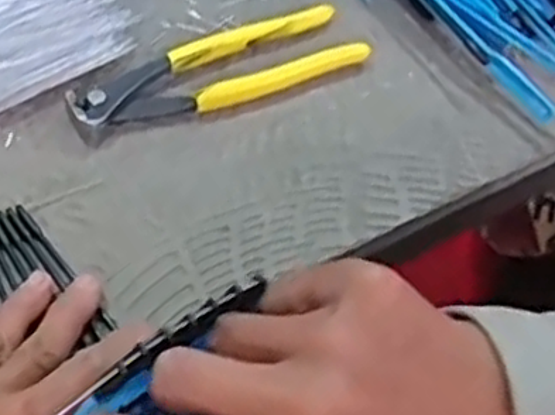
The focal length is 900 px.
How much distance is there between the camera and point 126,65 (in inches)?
19.19

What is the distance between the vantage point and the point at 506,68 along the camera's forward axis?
0.49 m

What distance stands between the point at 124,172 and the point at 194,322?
0.19m

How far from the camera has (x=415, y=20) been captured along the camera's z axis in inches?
20.98

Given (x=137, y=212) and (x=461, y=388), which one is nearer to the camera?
(x=461, y=388)

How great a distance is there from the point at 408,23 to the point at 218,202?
0.575 ft

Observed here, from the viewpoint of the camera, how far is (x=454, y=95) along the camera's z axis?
498 millimetres

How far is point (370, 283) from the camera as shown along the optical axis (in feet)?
0.84

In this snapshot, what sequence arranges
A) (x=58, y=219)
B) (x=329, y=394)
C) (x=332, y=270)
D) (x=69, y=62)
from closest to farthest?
(x=329, y=394)
(x=332, y=270)
(x=58, y=219)
(x=69, y=62)

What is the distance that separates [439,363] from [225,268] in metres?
0.17

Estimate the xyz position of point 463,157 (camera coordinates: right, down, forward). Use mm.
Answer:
(95, -26, 469)

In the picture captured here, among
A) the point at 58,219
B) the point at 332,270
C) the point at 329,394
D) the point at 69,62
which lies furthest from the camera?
the point at 69,62

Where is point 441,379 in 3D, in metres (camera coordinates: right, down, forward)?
(0.046, 0.048, 0.261)

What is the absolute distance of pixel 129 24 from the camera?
1.616 ft

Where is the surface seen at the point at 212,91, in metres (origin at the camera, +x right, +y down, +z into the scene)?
(-0.034, -0.061, 0.469)

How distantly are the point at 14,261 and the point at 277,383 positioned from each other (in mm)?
200

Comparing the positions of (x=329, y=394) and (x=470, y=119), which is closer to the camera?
(x=329, y=394)

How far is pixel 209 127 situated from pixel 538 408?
24.3cm

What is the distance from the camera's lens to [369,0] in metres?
0.54

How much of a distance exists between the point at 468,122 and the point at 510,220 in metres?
0.33

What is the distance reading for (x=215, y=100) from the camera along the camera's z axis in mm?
469

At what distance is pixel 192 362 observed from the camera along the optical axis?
26.0 centimetres
